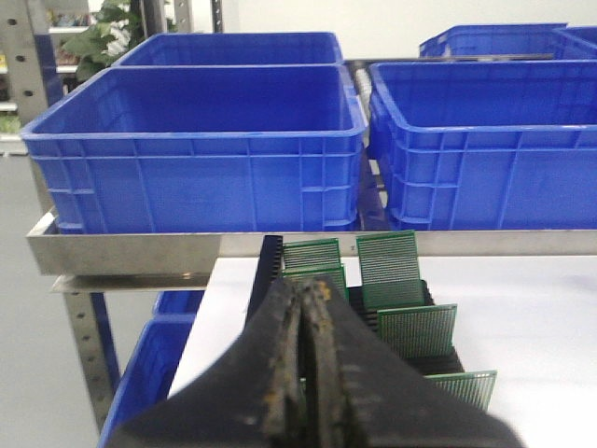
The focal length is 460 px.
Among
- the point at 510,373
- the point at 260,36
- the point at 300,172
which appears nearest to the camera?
the point at 510,373

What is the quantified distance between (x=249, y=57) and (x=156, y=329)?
66.5cm

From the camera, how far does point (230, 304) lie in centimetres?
52.8

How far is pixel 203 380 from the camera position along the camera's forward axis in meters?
0.07

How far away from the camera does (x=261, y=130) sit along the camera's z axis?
2.836 ft

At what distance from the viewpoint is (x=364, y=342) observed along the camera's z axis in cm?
8.3

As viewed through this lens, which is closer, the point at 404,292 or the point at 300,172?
the point at 404,292

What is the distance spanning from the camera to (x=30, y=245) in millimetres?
623

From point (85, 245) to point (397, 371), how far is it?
630 mm

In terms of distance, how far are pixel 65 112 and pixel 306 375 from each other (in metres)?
0.66

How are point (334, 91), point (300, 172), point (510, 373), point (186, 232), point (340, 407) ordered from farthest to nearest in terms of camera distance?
1. point (334, 91)
2. point (186, 232)
3. point (300, 172)
4. point (510, 373)
5. point (340, 407)

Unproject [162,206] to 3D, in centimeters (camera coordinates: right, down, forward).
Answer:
(-18.1, 0.5, 60.7)

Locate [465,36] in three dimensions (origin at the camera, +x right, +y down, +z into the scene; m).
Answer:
(0.639, -0.638, 1.767)

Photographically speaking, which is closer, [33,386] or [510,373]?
[510,373]

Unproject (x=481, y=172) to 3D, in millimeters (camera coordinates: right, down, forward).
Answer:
(230, -39, 580)

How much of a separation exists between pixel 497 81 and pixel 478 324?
50.6cm

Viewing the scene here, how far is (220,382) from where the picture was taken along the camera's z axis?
0.224 feet

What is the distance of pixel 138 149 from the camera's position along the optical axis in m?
0.56

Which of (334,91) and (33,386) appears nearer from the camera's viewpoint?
(334,91)

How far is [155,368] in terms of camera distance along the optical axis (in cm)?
99.2

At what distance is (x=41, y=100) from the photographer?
70.3 centimetres

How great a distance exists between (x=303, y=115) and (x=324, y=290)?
2.505ft

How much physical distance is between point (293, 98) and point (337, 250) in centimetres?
43.9
